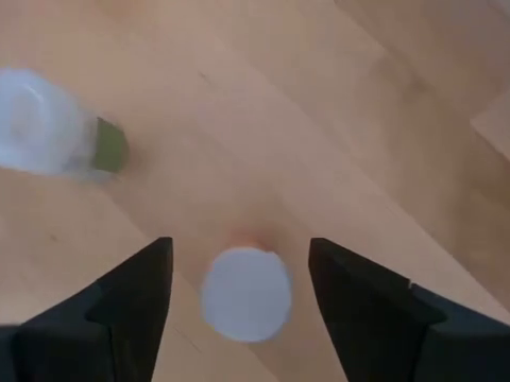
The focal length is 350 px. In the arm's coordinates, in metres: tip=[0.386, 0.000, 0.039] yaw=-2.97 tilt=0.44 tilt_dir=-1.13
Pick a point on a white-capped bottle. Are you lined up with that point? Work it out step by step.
White-capped bottle: pixel (244, 294)
Spot straight below the gripper: (246, 249)
Error right in the image ≈ 0.000 m
Error up in the image ≈ -0.010 m
Image right, in the arm's axes = (cos(yaw), sin(yaw)) = (cos(-2.97), sin(-2.97)) = (-0.985, -0.171)
Image up, in the arm's axes = (-sin(yaw), cos(yaw)) = (0.171, -0.985)
Move = error right × image right + error up × image up = 0.000 × (-0.985, -0.171) + (-0.010) × (0.171, -0.985) = (-0.002, 0.010) m
New position = tip + move = (0.386, 0.000) + (-0.002, 0.010) = (0.384, 0.010) m
Length of the move = √((-0.002)² + 0.010²) = 0.010 m
Lined up (within 0.02 m)? 0.010 < 0.02, so yes
